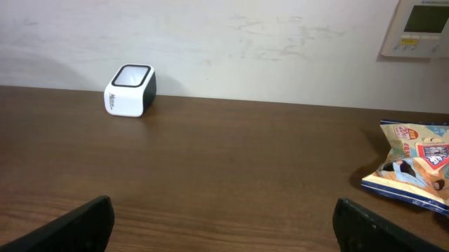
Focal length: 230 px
Question: Does the snack bag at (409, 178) lie closer than 580 millimeters to the tips of the claw? (Y/N)
Answer: Y.

